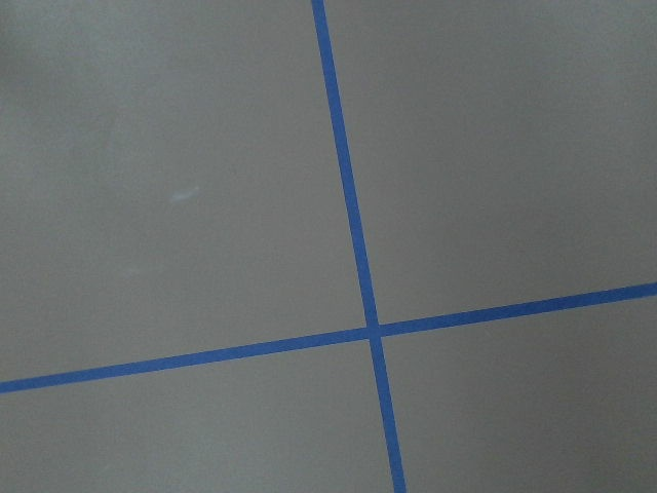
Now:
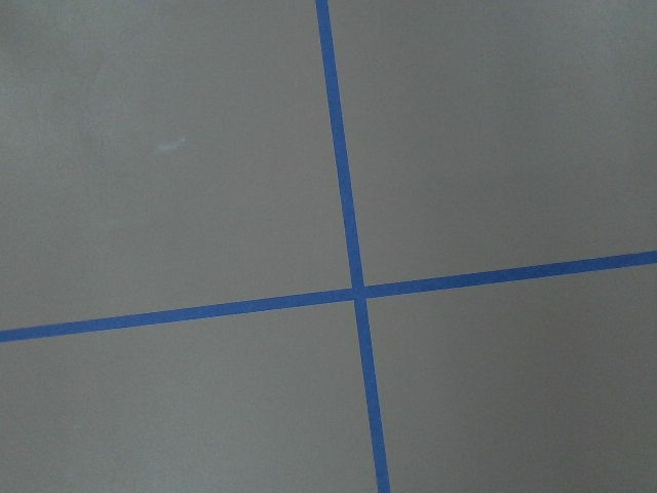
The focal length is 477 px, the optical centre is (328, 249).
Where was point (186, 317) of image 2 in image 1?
[205, 361]
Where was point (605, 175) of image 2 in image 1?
[614, 206]
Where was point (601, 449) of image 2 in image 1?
[622, 480]
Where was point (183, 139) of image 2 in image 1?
[196, 187]
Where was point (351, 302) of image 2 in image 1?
[366, 341]
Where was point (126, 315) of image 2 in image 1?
[148, 361]
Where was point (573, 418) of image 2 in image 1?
[593, 450]
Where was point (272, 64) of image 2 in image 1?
[279, 111]
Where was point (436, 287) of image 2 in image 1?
[450, 323]
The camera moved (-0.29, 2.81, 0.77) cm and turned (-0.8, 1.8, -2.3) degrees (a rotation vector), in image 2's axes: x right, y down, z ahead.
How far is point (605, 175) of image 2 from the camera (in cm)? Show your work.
In image 1: (614, 206)
Lens distortion: small
Without the rotation = (614, 206) rotated by (0.8, -1.8, 2.3) degrees = (596, 211)
Disparity in y = 211 - 175 = 36 px
Pixels from centre = 211 - 249 = -38 px
Depth = (focal length × move down - pixels from centre × move ahead) / disparity = (477 × 2.81 - (-38) × 0.77) / 36 = (1340.37 - (-29.26)) / 36 = 1369.63 / 36 = 38.0 cm
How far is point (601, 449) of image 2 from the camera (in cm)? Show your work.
In image 1: (622, 480)
Lens distortion: small
Without the rotation = (622, 480) rotated by (0.8, -1.8, 2.3) degrees = (591, 479)
Disparity in y = 479 - 449 = 30 px
Pixels from centre = 479 - 249 = 230 px
Depth = (focal length × move down - pixels from centre × move ahead) / disparity = (477 × 2.81 - 230 × 0.77) / 30 = (1340.37 - 177.1) / 30 = 1163.27 / 30 = 38.8 cm
